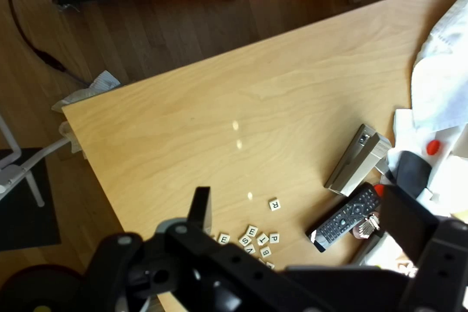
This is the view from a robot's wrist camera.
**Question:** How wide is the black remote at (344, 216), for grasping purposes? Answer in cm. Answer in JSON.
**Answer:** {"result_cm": 5}

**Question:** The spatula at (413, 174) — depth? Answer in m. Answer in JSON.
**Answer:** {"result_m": 0.67}

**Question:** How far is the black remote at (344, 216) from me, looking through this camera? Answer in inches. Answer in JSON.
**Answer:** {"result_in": 24}

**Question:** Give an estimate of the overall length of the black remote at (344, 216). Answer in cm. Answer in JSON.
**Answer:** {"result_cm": 16}

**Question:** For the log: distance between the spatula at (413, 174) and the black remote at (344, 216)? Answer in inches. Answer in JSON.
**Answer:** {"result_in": 8}

